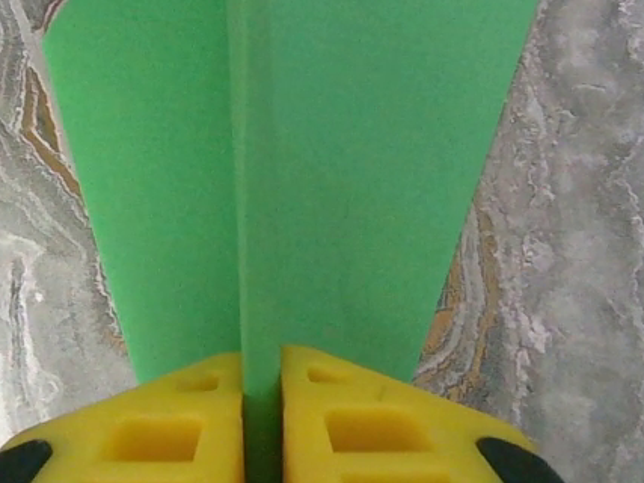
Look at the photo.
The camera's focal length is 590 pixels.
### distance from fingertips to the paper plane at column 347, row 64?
Looks like 6.7 centimeters.

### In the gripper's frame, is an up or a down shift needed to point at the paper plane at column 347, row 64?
It's up in the gripper's frame.

